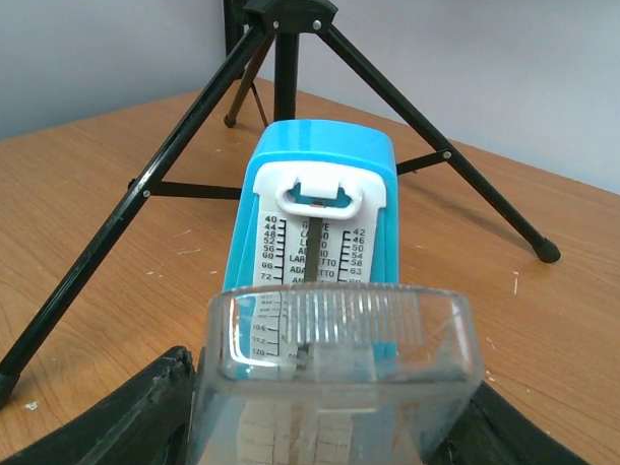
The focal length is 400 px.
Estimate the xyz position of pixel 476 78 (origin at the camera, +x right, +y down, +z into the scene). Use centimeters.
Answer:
(23.7, -22.0, 56.6)

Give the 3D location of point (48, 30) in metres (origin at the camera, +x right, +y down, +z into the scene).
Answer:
(-0.390, -0.300, 0.581)

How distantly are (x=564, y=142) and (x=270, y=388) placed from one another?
598mm

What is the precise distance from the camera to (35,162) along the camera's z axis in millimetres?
482

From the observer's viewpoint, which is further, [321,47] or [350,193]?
[321,47]

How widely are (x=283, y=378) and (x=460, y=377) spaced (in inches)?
1.17

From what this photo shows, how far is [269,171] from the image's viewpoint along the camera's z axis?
98 millimetres

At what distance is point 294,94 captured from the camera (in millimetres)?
332

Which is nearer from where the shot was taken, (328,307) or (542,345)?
(328,307)

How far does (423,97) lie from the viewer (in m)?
0.627

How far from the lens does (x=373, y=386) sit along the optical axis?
0.066 m

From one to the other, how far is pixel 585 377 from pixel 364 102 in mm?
538

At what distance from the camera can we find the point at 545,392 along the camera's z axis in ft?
0.899

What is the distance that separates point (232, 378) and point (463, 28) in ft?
2.016

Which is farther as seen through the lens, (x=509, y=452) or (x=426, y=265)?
(x=426, y=265)

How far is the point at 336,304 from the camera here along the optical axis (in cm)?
6.8

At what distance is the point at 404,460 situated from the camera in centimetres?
7.6
